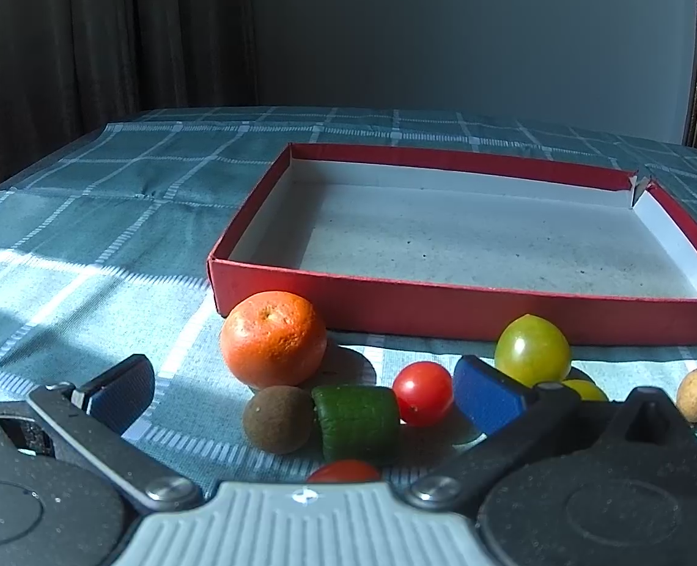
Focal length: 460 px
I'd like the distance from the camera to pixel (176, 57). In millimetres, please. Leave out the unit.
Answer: 888
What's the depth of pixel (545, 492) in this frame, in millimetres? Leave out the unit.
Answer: 61
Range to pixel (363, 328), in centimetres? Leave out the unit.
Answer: 21.8
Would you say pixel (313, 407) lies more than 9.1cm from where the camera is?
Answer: Yes
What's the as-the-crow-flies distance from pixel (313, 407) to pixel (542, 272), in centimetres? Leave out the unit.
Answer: 18.0
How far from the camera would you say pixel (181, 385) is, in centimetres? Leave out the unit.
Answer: 18.6
